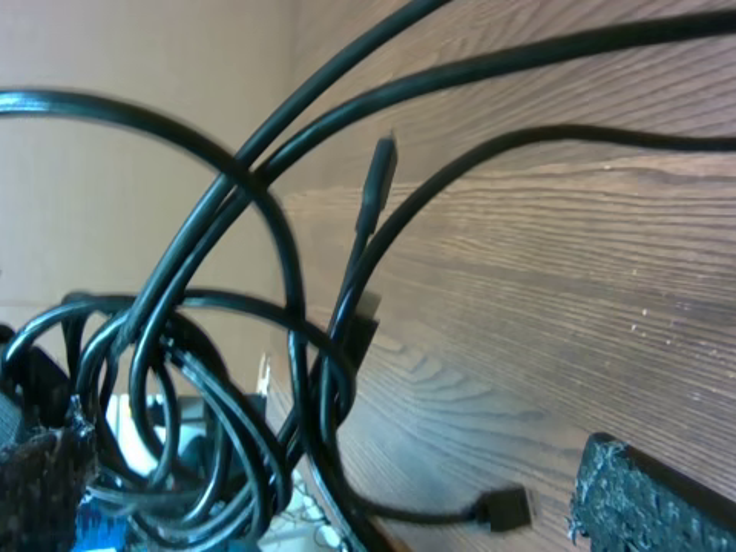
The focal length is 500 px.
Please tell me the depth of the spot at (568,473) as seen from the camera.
Roughly 12.5 in from the viewpoint.

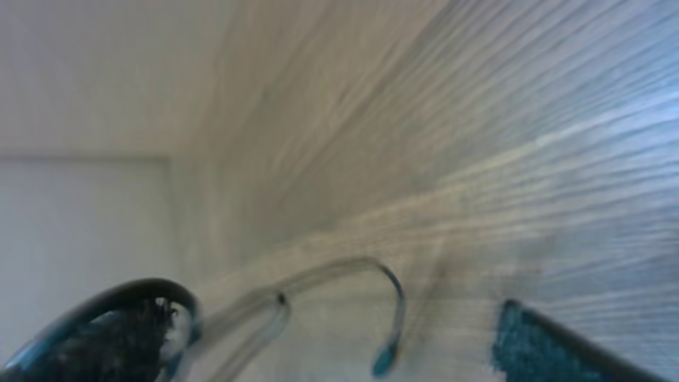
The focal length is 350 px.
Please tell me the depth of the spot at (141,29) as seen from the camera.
Roughly 21.6 in from the viewpoint.

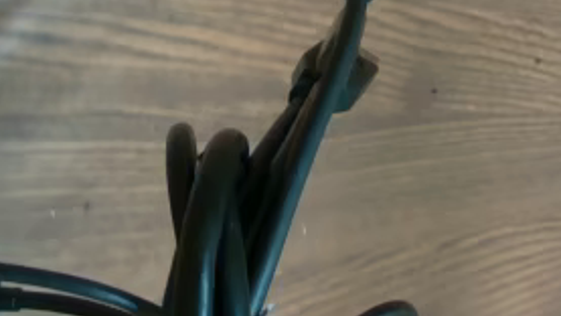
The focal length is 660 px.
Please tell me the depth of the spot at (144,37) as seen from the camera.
Roughly 11.8 in from the viewpoint.

